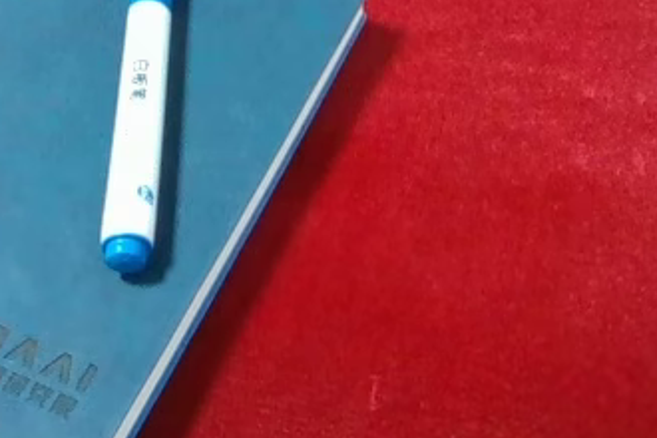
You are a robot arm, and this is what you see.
Q: Where in the image can you see the pen?
A: column 140, row 98
